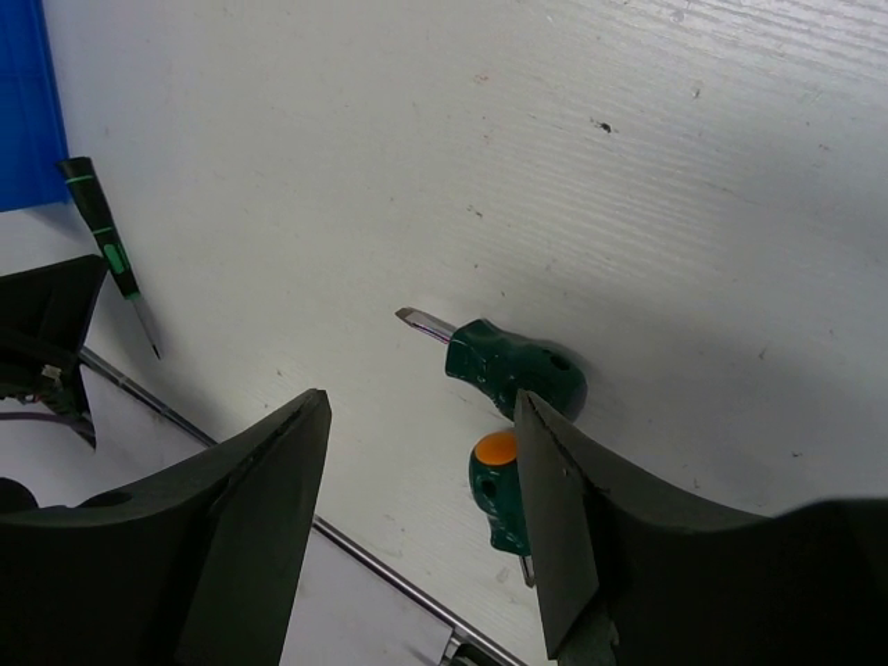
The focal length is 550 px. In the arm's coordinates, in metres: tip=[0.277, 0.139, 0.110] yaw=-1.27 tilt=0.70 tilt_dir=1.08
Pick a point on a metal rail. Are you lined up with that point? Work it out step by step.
Metal rail: at (372, 559)
Spot straight below the gripper: (551, 300)
Offset right in the image ≈ -0.110 m
Offset up in the image ≈ -0.208 m
Image right, in the arm's axes = (cos(yaw), sin(yaw)) = (cos(-1.27), sin(-1.27)) = (0.296, -0.955)
Image up, in the arm's axes = (-sin(yaw), cos(yaw)) = (0.955, 0.296)
Move = offset right × image right + offset up × image up = -0.110 × (0.296, -0.955) + (-0.208) × (0.955, 0.296) = (-0.231, 0.043) m
Goal = tip + move = (0.277, 0.139) + (-0.231, 0.043) = (0.046, 0.182) m
Distance to move = √((-0.231)² + 0.043²) = 0.235 m
Lined up (within 0.02 m)? 0.235 ≥ 0.02, so no
